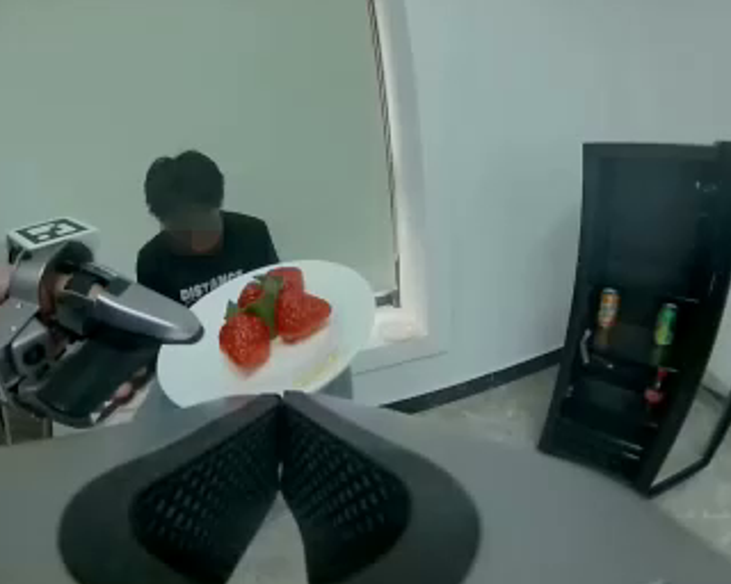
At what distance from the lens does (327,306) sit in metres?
0.205

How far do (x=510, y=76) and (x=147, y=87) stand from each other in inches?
52.04

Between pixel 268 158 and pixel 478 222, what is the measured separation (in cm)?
80.4

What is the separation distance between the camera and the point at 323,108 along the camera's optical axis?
112.9 cm

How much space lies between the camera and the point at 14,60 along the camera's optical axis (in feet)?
2.238

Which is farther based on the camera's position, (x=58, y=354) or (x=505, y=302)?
(x=505, y=302)

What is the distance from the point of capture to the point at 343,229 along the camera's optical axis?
1.323m

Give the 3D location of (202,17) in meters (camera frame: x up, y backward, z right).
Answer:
(0.956, -0.873, -0.539)

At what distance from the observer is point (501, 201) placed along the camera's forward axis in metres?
1.255

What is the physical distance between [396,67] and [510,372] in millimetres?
1376

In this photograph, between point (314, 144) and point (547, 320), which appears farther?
point (547, 320)

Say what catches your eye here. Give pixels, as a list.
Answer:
- fridge [663, 315]

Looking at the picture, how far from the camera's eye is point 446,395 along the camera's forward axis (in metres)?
1.549

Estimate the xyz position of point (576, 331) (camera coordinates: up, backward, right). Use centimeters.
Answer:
(-13.5, -102.6, 64.4)

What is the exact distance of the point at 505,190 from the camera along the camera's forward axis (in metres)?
1.245

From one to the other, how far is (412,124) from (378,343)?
2.649 ft

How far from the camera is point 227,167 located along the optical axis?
1.107m

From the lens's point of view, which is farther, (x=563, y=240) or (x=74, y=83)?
(x=563, y=240)
